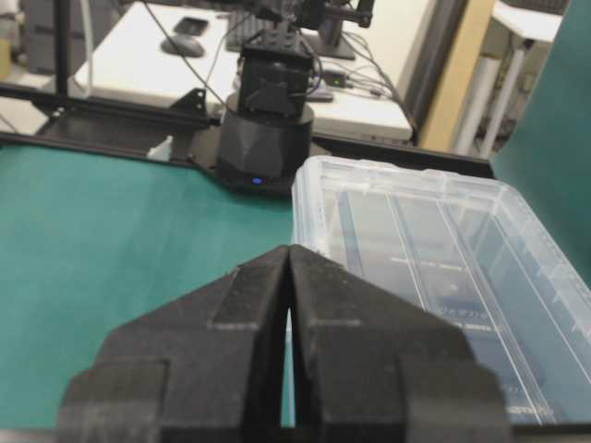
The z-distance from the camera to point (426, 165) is 970 mm.
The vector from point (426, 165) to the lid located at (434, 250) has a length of 446 mm.
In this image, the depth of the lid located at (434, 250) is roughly 550 mm.
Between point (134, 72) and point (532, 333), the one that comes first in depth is point (532, 333).
